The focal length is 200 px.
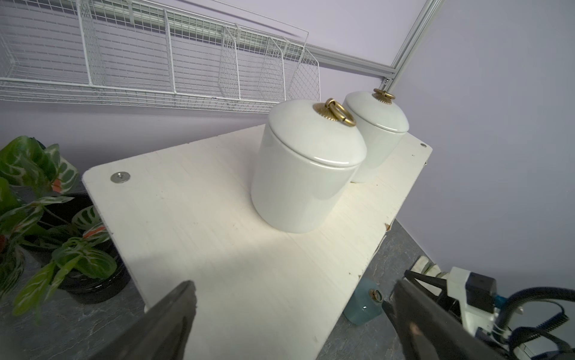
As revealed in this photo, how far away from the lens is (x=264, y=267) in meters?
0.144

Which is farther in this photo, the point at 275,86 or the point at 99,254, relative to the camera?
the point at 275,86

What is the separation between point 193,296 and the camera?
9.6 cm

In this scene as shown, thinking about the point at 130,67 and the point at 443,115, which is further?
the point at 443,115

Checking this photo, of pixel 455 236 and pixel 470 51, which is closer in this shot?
pixel 470 51

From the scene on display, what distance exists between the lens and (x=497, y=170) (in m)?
0.573

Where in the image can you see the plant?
(46,186)

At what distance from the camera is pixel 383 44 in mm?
667

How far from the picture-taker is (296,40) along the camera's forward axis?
52.7 centimetres

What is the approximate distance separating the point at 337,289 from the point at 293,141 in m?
0.107

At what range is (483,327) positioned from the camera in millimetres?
240

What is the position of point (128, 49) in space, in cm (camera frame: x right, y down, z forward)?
(-32.2, -23.8, 40.0)

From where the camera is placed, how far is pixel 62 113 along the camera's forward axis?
425mm

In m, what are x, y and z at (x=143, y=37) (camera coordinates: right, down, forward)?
(-0.290, -0.260, 0.399)

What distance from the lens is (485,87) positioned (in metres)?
0.575

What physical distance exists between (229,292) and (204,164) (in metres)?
0.113

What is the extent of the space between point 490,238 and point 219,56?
2.918 feet

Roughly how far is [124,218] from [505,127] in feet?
2.726
